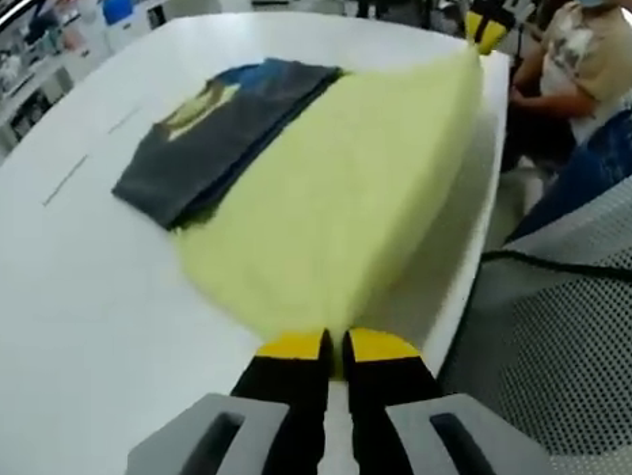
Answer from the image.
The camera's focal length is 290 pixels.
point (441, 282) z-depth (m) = 0.214
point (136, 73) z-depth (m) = 0.520
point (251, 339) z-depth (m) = 0.213
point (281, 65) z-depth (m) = 0.391
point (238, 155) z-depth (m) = 0.296
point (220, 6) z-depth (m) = 1.989
